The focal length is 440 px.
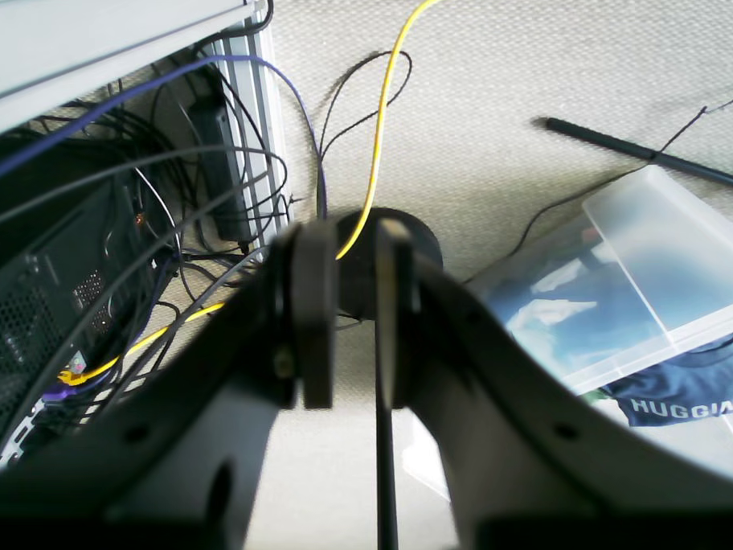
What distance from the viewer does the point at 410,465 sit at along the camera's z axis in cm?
63.6

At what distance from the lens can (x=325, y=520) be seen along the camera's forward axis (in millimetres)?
1419

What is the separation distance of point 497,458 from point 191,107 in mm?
644

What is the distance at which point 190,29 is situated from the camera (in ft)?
1.077

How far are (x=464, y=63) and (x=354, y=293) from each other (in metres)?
0.394

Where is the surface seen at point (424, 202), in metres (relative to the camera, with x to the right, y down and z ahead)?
(0.094, -0.118, 0.720)

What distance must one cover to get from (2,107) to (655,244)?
0.656 m

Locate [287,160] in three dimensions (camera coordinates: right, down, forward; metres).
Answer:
(-0.122, -0.175, 0.672)

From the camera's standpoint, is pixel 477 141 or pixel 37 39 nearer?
pixel 37 39

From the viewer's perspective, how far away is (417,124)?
64.2 centimetres

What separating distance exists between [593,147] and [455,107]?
21.9 centimetres

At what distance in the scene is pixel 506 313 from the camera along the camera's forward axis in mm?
771

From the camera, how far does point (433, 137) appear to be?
0.654 meters

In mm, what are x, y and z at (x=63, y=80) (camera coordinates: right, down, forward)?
(-142, -91, 201)

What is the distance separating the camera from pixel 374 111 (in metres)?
0.629

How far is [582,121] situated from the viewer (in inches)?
25.21

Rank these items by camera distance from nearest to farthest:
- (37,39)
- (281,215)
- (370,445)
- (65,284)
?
(37,39) → (65,284) → (281,215) → (370,445)

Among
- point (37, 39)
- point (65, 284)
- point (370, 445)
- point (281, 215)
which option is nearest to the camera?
point (37, 39)

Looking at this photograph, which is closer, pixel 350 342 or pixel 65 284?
pixel 65 284

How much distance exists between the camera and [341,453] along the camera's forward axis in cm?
117.6

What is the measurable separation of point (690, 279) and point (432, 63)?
409 millimetres

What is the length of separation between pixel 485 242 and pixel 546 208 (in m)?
0.110

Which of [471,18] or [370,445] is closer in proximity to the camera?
[471,18]
